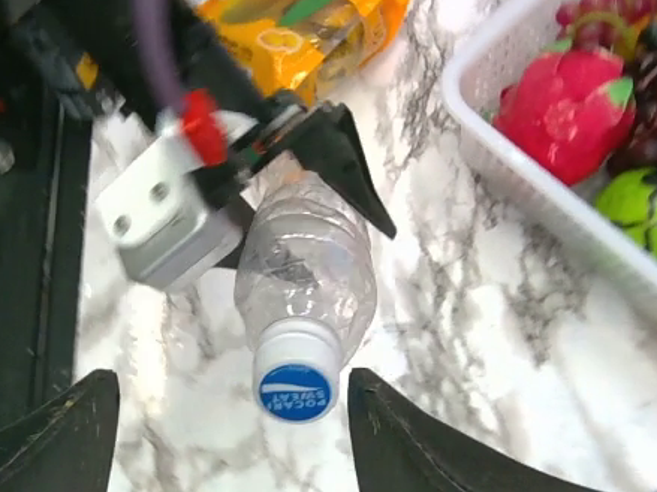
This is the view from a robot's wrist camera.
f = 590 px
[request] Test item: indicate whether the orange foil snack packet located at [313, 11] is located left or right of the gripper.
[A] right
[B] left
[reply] A
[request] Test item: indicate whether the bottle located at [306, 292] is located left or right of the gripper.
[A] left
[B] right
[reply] B
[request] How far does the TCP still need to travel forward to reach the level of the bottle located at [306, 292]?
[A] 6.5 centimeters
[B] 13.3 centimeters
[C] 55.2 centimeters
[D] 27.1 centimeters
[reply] A
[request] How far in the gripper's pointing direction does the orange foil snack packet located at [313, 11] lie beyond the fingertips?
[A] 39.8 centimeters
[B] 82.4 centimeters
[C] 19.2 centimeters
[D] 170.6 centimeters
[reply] A
